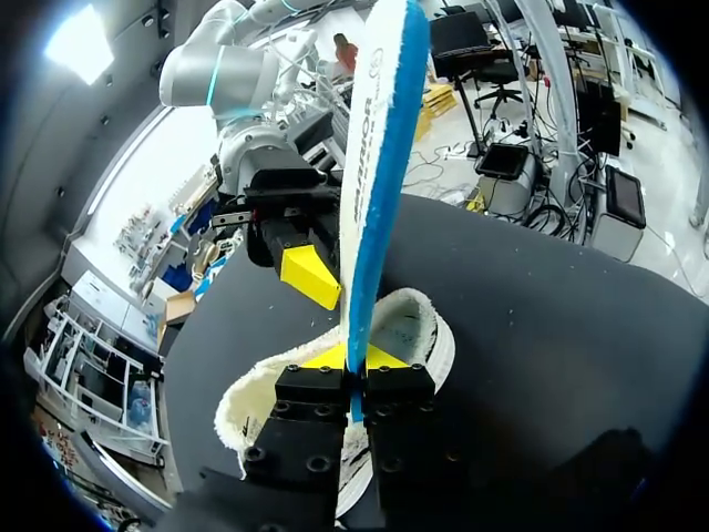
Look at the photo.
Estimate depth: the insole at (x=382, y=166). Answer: ~5 centimetres
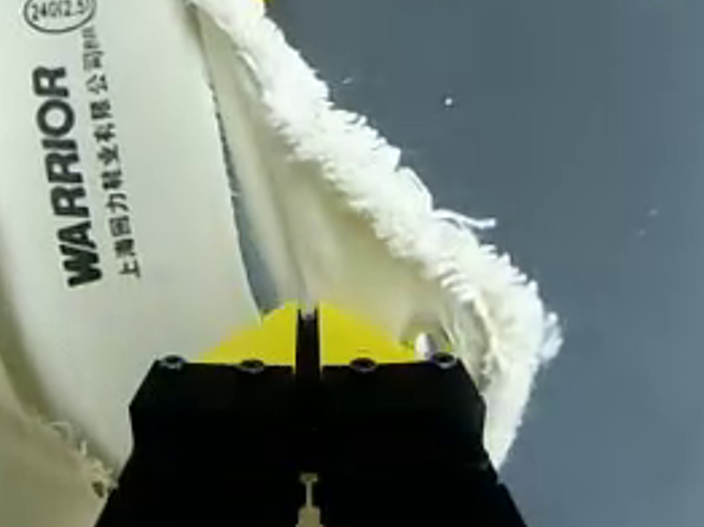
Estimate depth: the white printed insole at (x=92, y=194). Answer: ~12 centimetres
